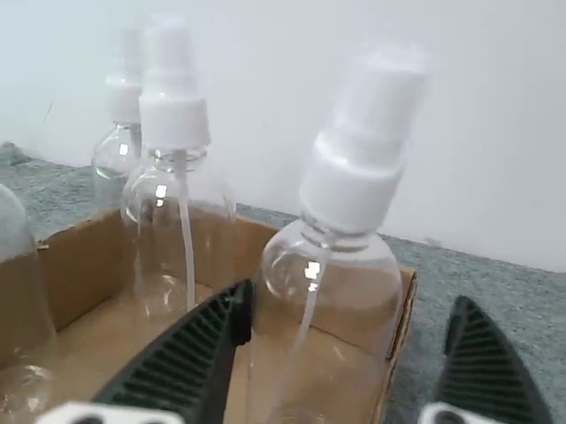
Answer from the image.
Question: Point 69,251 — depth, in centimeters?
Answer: ~20.5 centimeters

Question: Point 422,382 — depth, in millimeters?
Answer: ~207 millimeters

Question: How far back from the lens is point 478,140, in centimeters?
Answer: ~29.9 centimeters

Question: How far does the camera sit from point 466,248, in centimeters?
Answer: ~33.1 centimeters

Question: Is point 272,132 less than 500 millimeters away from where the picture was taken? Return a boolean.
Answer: true

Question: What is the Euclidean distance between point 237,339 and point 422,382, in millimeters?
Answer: ~134 millimeters

